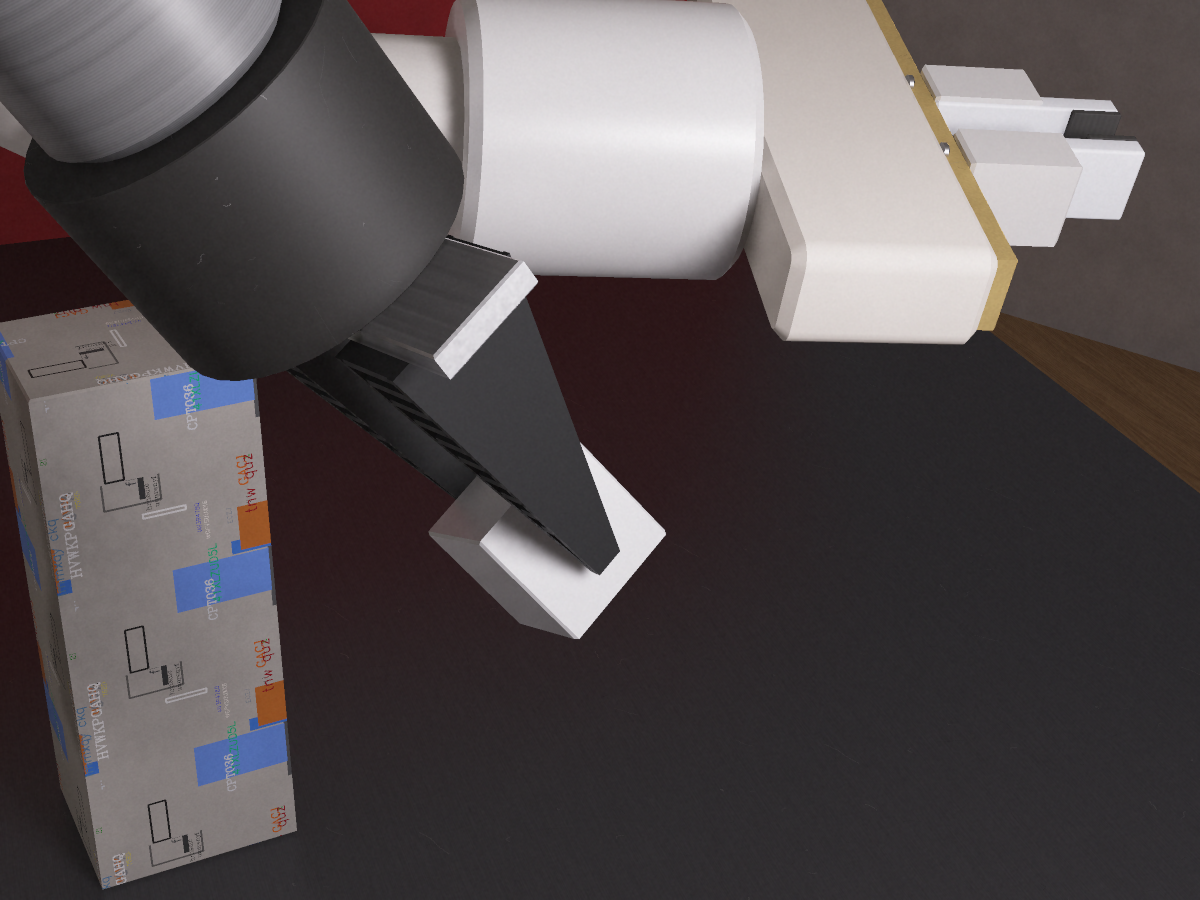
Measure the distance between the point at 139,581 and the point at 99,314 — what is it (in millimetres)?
93

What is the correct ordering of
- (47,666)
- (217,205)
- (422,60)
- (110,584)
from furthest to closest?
1. (47,666)
2. (110,584)
3. (422,60)
4. (217,205)

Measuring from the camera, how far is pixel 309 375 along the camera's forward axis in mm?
388

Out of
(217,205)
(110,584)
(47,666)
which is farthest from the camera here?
(47,666)

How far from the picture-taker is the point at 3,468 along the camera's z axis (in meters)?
0.962

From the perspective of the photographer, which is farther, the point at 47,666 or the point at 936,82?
the point at 47,666

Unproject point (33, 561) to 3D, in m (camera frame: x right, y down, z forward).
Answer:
(-0.196, 0.039, 0.660)

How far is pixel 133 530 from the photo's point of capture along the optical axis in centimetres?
62.5

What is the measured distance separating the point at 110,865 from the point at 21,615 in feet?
0.649

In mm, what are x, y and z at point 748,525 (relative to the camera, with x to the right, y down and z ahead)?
(71, 36, 913)

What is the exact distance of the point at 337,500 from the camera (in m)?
0.933

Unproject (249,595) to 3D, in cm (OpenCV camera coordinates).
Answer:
(-12.1, 5.0, 65.6)

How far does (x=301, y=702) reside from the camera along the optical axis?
783mm

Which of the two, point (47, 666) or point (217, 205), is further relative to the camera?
point (47, 666)

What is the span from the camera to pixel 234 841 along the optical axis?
0.697 meters

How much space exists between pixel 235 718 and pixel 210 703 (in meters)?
0.012

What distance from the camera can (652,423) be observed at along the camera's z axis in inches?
39.70

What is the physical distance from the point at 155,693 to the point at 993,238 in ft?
1.117

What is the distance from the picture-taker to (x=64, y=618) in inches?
24.67

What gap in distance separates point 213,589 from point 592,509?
0.297m

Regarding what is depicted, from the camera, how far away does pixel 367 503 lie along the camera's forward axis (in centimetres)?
93.1

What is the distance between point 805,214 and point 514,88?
0.076 meters
